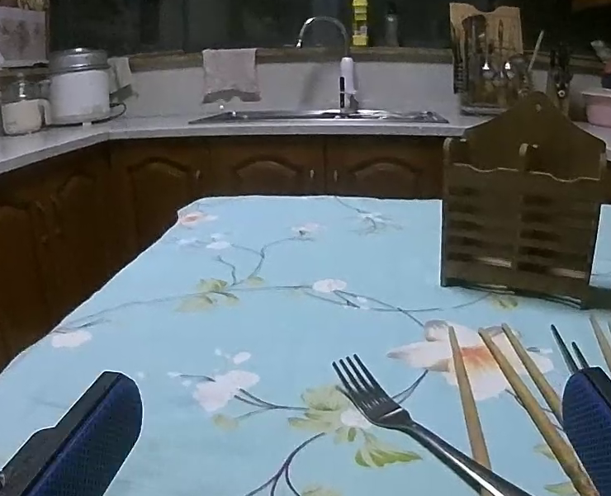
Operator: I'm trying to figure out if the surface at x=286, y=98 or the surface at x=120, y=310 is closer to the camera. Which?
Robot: The surface at x=120, y=310
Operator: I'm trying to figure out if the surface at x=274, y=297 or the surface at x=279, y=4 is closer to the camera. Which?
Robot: The surface at x=274, y=297
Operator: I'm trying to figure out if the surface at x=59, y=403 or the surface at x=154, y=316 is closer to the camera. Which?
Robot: The surface at x=59, y=403
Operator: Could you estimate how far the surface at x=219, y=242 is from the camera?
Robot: 60.9 centimeters
